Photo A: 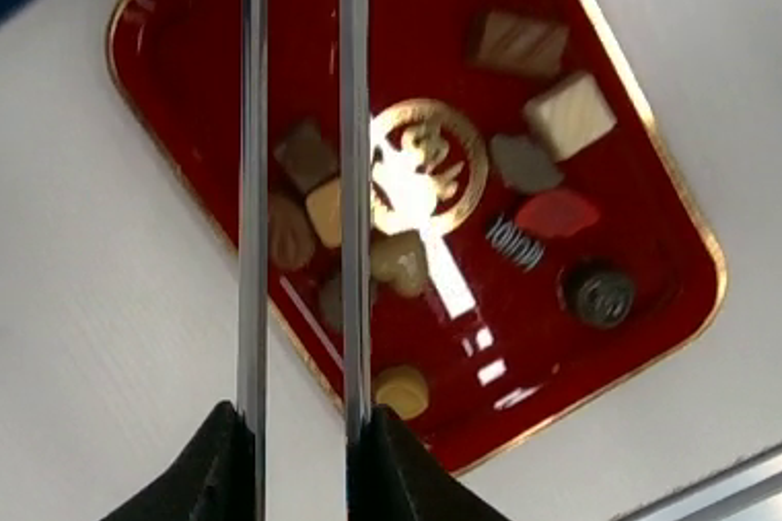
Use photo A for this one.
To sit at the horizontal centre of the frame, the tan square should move left.
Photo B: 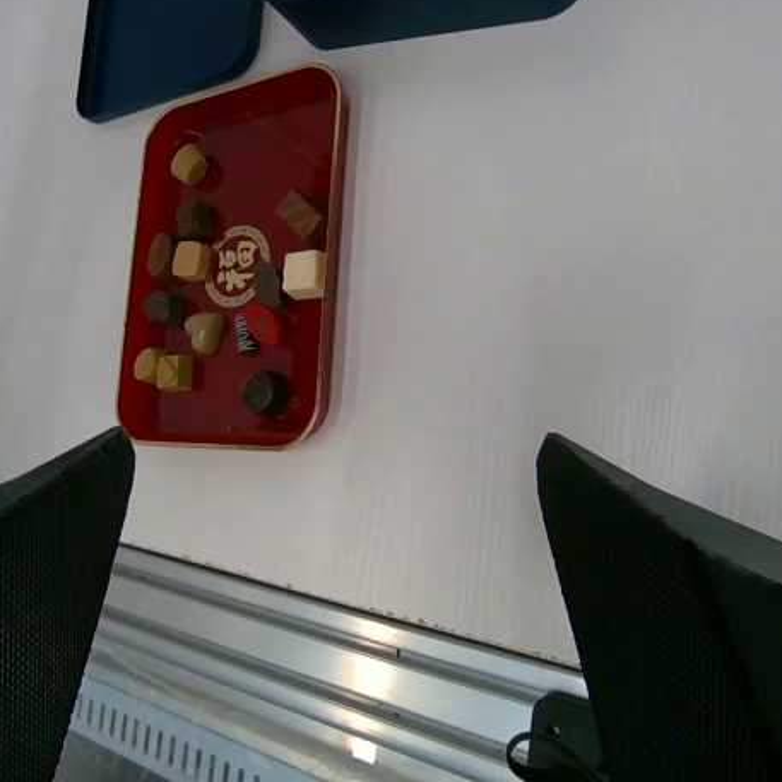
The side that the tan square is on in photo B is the left.
